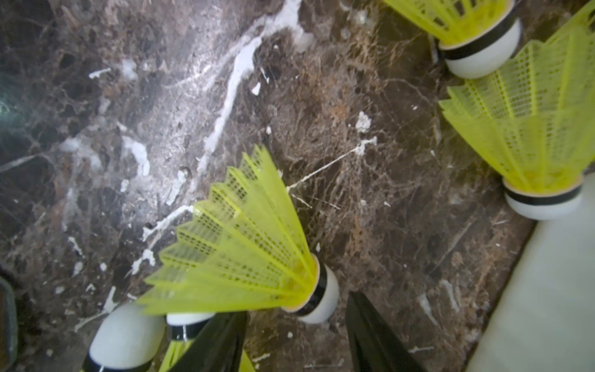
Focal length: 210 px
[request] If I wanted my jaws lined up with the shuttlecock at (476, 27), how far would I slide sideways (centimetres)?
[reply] 7.5 cm to the right
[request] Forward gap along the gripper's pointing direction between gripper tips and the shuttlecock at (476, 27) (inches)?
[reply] 1.7 in
